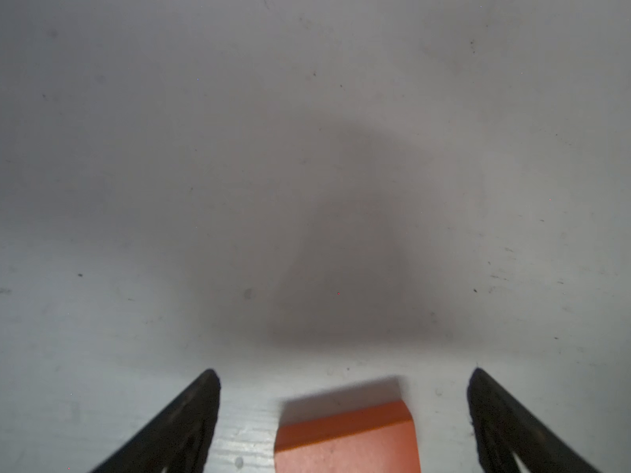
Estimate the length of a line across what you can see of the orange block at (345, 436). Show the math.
True size: about 6.0 cm
Endpoints: (276, 436), (416, 436)
Apparent size = 416 - 276 = 140 px
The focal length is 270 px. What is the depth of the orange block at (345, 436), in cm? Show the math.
Distance from the camera = focal length * true size / apparent size = 270 * 6.0 / 140 = 11.6 cm
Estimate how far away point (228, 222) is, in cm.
12.4
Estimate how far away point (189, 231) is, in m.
0.121
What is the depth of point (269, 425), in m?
0.120
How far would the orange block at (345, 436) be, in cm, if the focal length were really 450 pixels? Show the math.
Distance from the camera = focal length * true size / apparent size = 450 * 6.0 / 140 = 19.3 cm
